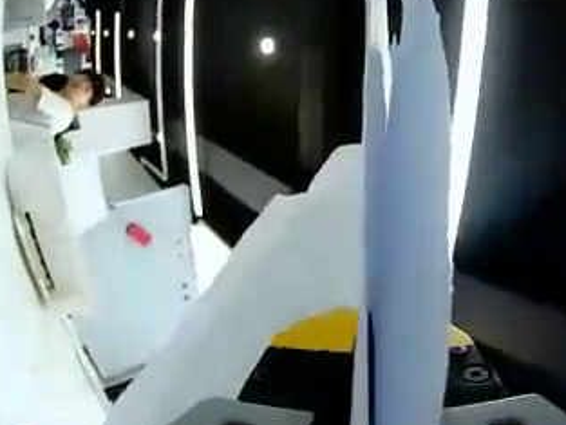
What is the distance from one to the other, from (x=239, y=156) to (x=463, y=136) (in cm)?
269.4

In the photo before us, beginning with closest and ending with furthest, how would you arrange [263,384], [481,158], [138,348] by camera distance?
1. [263,384]
2. [138,348]
3. [481,158]

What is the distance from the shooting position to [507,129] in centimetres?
177.4

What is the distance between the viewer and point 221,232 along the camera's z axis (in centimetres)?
489.4

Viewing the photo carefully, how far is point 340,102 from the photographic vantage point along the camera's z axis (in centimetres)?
276.6

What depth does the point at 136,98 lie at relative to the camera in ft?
18.997

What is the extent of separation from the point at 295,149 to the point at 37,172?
270.8cm

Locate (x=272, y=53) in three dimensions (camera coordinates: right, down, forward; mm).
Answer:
(-128, -1387, 3167)

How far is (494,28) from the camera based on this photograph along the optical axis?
1613mm

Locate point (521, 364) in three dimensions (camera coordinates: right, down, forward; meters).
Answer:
(1.568, 1.169, 2.156)

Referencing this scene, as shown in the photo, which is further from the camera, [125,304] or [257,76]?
[257,76]

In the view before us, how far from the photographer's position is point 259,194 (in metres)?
3.956

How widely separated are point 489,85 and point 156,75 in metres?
4.779

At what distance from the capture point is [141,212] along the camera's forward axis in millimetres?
1341

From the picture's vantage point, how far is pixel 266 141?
3.593m

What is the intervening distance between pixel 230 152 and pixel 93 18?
5415 millimetres

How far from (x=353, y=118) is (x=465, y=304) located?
159.0 cm

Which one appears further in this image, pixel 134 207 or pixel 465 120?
pixel 465 120

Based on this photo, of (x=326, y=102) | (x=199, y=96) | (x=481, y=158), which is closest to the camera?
(x=481, y=158)

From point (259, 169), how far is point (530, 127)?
104.02 inches

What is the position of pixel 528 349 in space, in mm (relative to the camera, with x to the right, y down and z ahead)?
(1570, 1031, 2084)

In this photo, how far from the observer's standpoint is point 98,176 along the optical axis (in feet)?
3.823

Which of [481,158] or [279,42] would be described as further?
[279,42]
